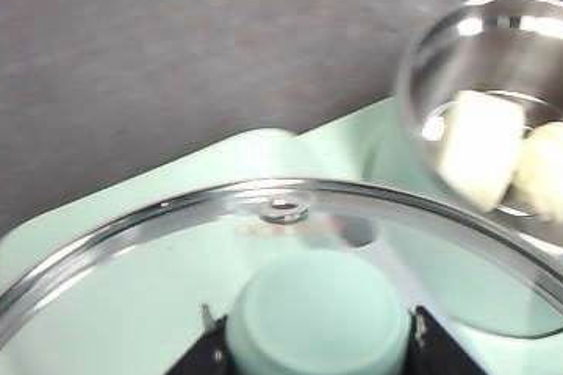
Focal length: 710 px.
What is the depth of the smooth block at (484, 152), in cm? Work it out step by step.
Actual size ≈ 4.0 cm
Endpoints: (440, 142), (518, 160)
Apparent size = √((518 - 440)² + (160 - 142)²) = 80 px
Distance from the camera = focal length × actual size / apparent size = 710 × 4.0 / 80 = 35.5 cm
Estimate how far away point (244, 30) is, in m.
0.529
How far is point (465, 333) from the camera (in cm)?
33.9
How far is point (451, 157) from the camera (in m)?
0.345
